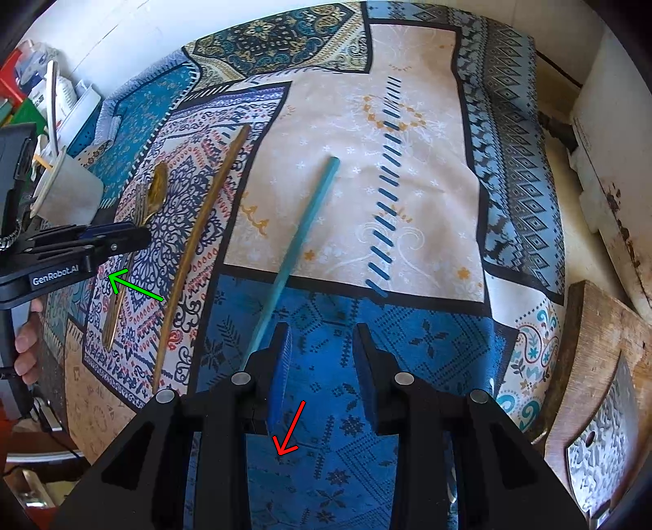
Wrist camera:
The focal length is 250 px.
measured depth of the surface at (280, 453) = 0.121 m
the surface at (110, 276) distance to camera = 0.186 m
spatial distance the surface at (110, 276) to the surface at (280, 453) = 0.220 m
